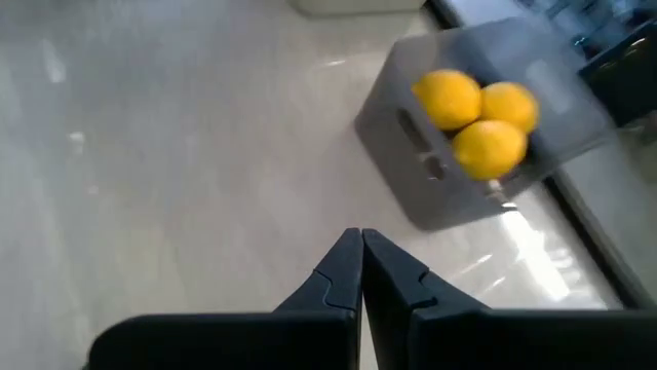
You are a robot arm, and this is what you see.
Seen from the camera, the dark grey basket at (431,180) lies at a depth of 23.0 cm.
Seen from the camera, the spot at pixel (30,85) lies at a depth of 20.8 cm.
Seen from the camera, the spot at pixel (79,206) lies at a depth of 19.1 cm.
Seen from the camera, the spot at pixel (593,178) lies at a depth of 192.6 cm.
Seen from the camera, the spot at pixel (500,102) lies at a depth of 30.3 cm.
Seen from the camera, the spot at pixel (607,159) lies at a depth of 205.4 cm.
